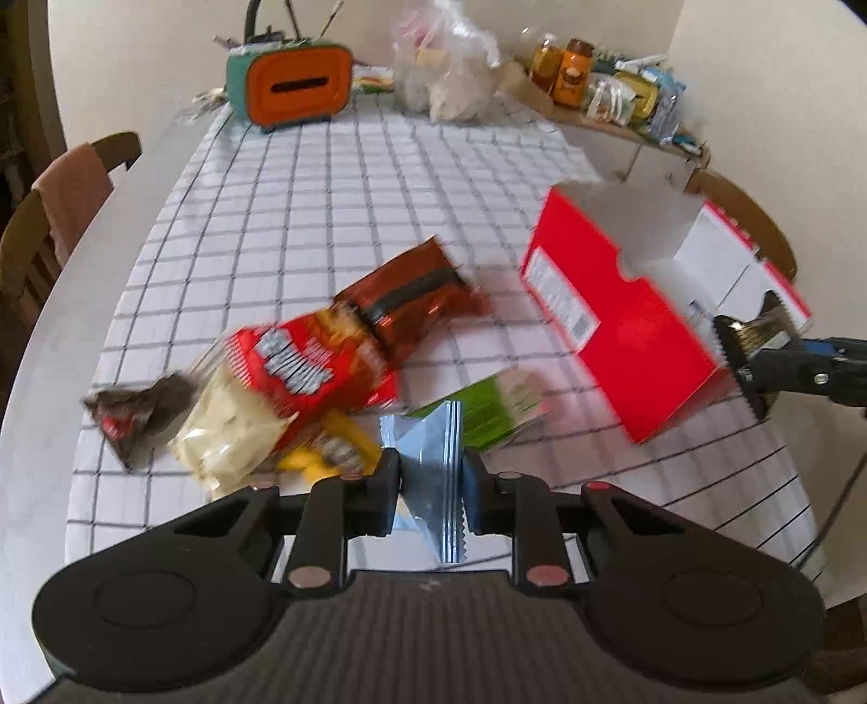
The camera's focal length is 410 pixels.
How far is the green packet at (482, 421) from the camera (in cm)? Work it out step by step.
Physical size ~ 4.6 cm
Edges: (467, 386), (494, 446)
Apparent size = sqrt((494 - 467)**2 + (446 - 386)**2) = 66 px
Distance = focal length * physical size / apparent size = 410 * 4.6 / 66 = 28.6 cm
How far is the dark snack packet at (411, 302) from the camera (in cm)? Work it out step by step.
Physical size ~ 8.2 cm
Edges: (368, 329), (459, 274)
Apparent size = sqrt((459 - 368)**2 + (329 - 274)**2) = 106 px
Distance = focal length * physical size / apparent size = 410 * 8.2 / 106 = 31.7 cm
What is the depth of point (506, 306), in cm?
37.1
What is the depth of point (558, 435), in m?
0.293
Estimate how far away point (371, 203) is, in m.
0.447
